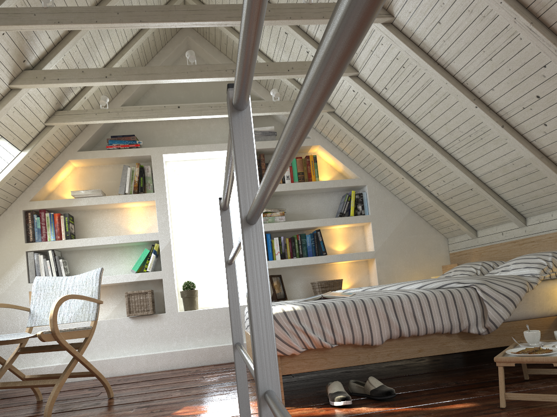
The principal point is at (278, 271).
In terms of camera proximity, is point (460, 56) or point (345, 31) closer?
point (345, 31)

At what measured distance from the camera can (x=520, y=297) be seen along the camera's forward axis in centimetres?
225

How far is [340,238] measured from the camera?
437 cm

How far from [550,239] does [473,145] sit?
28.8 inches

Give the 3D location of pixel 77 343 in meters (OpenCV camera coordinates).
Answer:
(-1.15, 0.42, 2.74)

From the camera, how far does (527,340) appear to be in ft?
6.74

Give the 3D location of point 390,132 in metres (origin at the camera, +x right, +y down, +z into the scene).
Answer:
(0.80, -0.99, 3.43)

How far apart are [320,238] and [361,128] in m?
0.99

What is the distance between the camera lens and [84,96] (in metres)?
3.47

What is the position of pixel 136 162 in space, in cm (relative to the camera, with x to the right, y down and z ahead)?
(-123, -94, 414)

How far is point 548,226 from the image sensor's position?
9.92ft

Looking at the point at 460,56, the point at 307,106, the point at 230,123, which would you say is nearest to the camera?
the point at 307,106

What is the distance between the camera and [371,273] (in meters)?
4.32

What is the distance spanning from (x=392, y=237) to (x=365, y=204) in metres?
0.37

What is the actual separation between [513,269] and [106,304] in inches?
122

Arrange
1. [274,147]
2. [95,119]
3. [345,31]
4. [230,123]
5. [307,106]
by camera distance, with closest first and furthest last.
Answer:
[345,31]
[307,106]
[230,123]
[95,119]
[274,147]

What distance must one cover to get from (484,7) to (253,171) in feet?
6.44

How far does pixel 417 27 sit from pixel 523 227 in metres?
1.57

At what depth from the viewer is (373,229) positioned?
4.21 m

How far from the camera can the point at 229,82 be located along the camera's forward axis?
4.32 metres

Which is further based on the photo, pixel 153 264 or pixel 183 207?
pixel 183 207

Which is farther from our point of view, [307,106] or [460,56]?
[460,56]

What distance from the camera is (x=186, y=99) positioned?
4.25 metres
